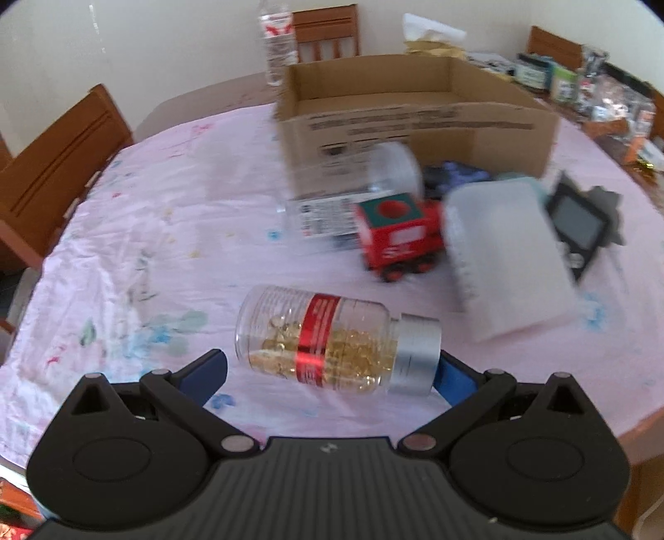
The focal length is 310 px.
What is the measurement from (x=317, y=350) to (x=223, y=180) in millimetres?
234

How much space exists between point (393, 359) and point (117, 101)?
162.7 cm

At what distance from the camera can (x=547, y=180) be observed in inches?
9.89

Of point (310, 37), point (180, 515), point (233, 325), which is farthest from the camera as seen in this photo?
point (310, 37)

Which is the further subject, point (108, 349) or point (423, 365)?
point (108, 349)

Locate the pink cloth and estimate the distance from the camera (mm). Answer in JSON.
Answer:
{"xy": [165, 232], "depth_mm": 249}

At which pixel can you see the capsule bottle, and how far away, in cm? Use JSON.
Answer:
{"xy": [332, 339], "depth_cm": 12.2}

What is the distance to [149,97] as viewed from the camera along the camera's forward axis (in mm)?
1069

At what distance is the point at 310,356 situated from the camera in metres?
0.121

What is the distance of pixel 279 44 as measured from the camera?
43.7 centimetres

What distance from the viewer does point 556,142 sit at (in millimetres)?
305

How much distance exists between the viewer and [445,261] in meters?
0.201

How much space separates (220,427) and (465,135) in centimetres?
24.6

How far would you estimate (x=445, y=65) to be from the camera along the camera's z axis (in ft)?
1.171

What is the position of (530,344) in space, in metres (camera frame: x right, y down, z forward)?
(0.121, 0.040, 0.155)

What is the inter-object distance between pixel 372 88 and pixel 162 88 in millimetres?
1212

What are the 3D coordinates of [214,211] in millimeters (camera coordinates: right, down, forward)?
(-102, -60, 258)

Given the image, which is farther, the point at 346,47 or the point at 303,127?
the point at 346,47

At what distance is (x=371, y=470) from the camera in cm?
5.0
